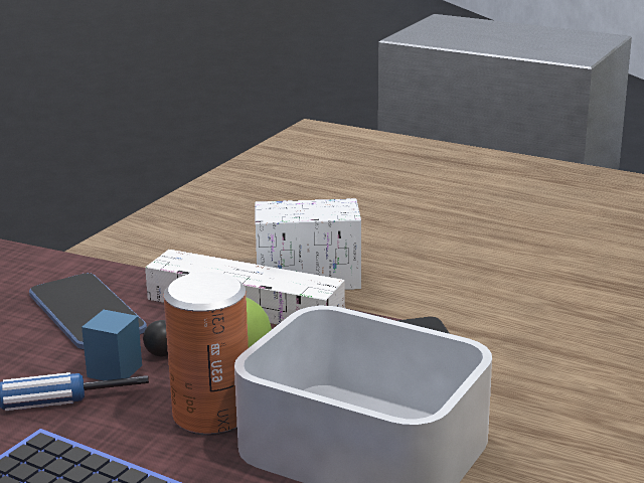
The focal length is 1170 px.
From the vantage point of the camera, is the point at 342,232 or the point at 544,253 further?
the point at 544,253

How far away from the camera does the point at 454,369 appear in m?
0.962

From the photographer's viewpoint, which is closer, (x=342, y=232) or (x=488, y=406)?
(x=488, y=406)

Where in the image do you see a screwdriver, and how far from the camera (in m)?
(52, 389), 1.001 m

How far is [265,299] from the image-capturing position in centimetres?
113.8

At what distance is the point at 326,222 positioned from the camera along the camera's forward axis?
118.0 centimetres

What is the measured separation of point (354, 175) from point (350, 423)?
2.276 feet

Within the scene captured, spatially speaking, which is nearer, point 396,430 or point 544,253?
point 396,430

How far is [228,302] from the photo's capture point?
92.5 cm

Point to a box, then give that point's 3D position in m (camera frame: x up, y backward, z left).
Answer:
(311, 237), at (0.004, -1.186, 0.011)

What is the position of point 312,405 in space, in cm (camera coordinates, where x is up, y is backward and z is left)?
(-12.2, -87.3, 0.7)

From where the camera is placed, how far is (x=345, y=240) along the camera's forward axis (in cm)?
119.0

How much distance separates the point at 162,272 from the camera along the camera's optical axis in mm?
1175

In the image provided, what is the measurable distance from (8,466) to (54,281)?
1.137 feet

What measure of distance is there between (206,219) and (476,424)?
0.566 meters

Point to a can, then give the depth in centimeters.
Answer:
(204,349), 93.1 centimeters

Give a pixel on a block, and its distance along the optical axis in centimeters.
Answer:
(112, 345), 103.1 centimeters

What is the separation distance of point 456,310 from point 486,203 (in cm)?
28.9

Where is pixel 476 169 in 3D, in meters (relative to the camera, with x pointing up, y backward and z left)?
(0.094, -1.534, -0.202)

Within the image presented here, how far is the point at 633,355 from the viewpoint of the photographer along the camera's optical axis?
1081 mm

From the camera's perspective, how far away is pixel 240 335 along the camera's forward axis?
37.21 inches
